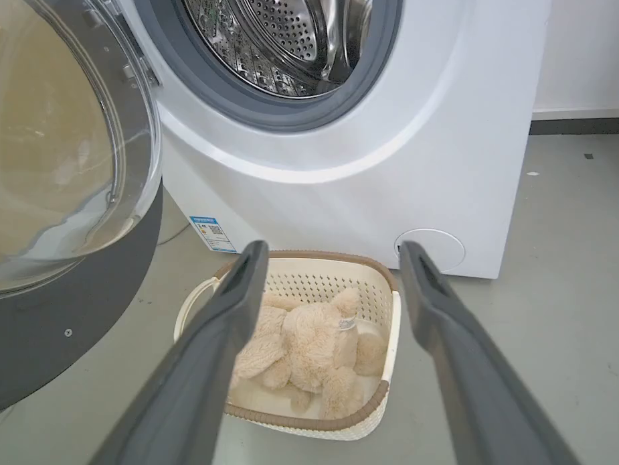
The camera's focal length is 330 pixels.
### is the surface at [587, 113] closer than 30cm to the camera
no

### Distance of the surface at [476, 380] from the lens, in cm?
About 6.6cm from the camera.

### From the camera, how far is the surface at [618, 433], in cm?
That's 37.8cm.

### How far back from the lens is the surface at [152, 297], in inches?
Roughly 31.1in from the viewpoint.

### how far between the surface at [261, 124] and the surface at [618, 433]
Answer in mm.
Close to 635mm.

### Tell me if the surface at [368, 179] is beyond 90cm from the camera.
no

